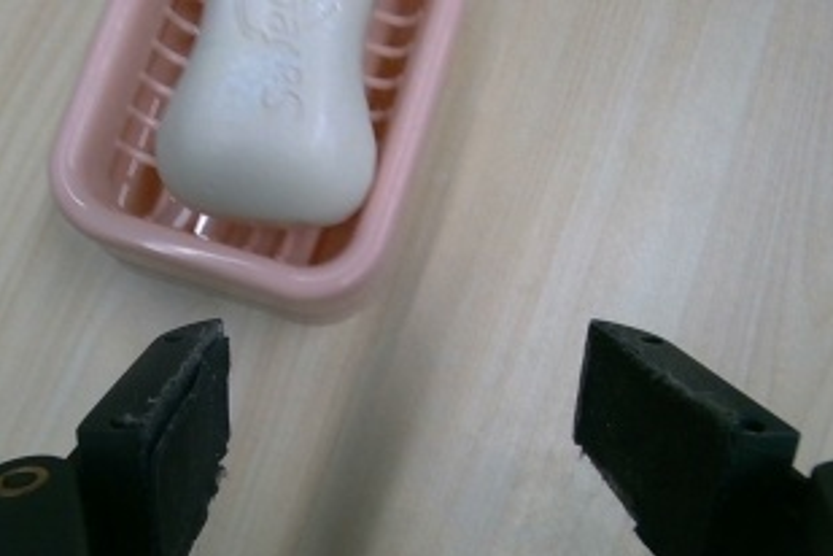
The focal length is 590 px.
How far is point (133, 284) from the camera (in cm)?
16.9
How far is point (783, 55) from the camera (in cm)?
18.0
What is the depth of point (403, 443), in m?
0.165
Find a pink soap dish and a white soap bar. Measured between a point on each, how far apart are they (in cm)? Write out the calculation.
Pink soap dish: pixel (227, 255), depth ≈ 13.7 cm
White soap bar: pixel (273, 114), depth ≈ 12.6 cm
Difference in the image plane ≈ 3.1 cm
Depth difference = 13.7 − 12.6 = 1.1 cm
Straight-line distance = √(difference in the image plane² + depth difference²) = √(3.1² + 1.1²) = 3.3 cm
